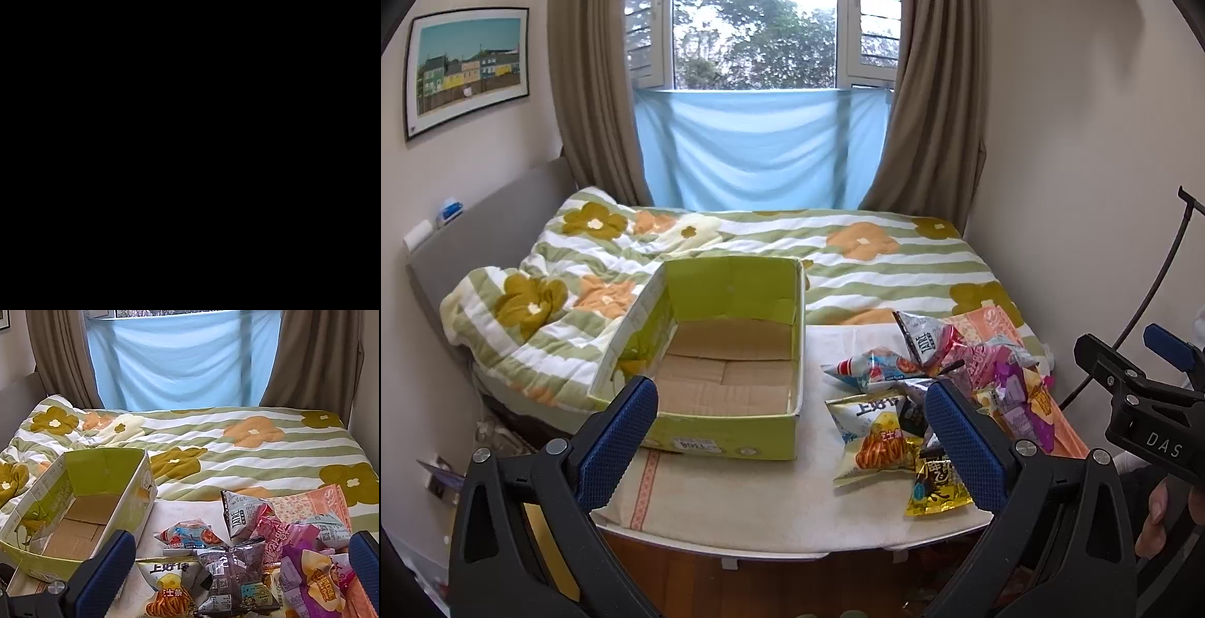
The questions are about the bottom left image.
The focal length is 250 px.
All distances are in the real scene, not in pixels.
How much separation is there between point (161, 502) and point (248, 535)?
0.769 feet

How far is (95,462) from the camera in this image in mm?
595

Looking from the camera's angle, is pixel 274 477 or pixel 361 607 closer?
pixel 361 607

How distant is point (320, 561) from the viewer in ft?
0.838

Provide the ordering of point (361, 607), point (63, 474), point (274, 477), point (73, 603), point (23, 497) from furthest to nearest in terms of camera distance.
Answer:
point (274, 477) > point (63, 474) > point (23, 497) > point (361, 607) > point (73, 603)

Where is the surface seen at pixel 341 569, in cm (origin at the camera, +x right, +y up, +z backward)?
(22.3, -16.5, -30.8)

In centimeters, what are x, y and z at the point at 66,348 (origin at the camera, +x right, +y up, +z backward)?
(-89.6, 77.8, -148.1)

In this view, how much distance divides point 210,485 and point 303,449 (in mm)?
428

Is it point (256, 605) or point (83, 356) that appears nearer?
point (256, 605)

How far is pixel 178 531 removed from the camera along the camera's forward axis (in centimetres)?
39.0

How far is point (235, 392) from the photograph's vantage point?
61.32 inches

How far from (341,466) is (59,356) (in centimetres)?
184.2

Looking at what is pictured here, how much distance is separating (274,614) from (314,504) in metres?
0.289

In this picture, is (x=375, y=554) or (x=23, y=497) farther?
(x=23, y=497)

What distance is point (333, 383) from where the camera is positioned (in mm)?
1239

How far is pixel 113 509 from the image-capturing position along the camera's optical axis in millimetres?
553

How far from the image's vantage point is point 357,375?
115.9 centimetres

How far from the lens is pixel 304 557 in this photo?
260 millimetres

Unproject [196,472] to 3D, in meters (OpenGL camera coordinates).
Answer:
(0.026, -0.031, -0.932)

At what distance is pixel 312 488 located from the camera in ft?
2.497

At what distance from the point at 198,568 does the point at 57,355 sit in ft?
5.805

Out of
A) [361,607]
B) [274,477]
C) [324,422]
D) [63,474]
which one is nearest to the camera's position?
[361,607]

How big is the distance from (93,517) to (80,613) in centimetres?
51.0
